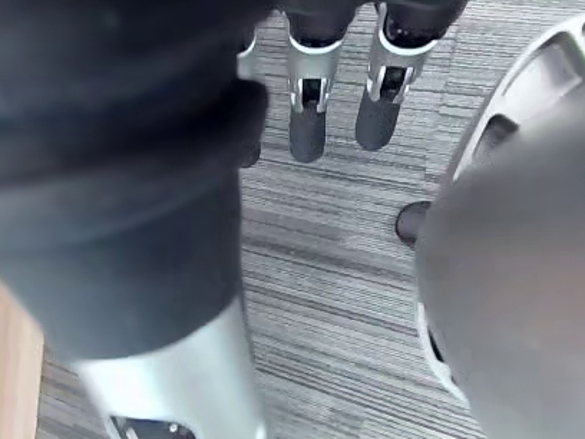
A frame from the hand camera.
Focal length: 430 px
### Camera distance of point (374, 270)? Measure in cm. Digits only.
58.6

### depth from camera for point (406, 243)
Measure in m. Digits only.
0.566

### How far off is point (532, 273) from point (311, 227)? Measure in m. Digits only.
0.492

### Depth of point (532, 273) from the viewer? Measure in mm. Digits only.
117

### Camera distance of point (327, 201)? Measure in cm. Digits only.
60.0

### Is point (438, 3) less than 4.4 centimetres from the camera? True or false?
False.

